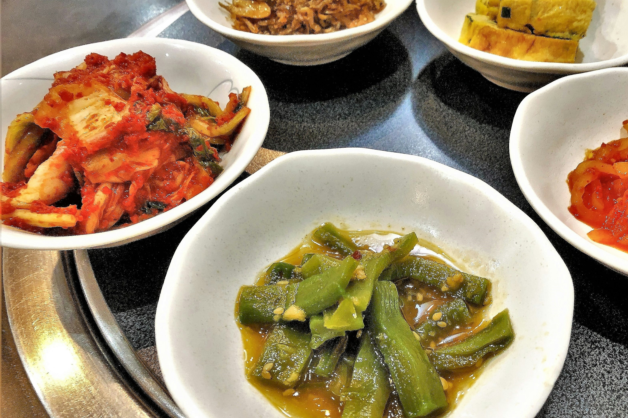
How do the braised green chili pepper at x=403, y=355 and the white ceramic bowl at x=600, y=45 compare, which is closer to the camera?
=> braised green chili pepper
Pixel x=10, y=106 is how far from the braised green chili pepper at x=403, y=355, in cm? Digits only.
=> 17.7
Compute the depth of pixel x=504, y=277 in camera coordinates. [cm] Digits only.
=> 16.5
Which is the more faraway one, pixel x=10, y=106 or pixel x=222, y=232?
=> pixel x=10, y=106
